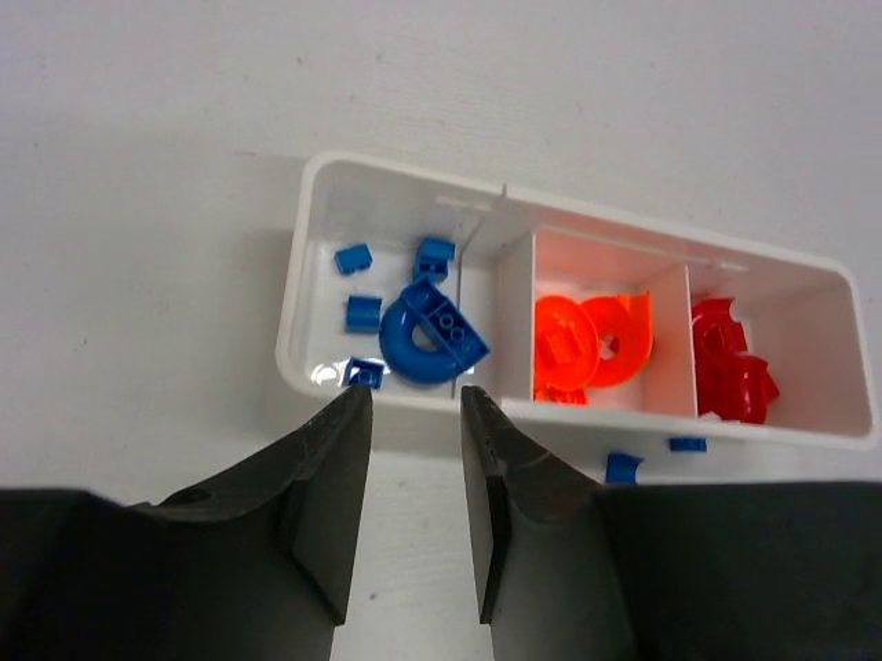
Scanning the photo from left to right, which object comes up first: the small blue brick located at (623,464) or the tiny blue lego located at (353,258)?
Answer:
the tiny blue lego
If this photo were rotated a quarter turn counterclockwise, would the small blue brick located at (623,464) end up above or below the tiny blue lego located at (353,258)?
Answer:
above
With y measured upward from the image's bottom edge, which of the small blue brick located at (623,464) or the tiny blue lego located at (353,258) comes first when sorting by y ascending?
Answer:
the small blue brick
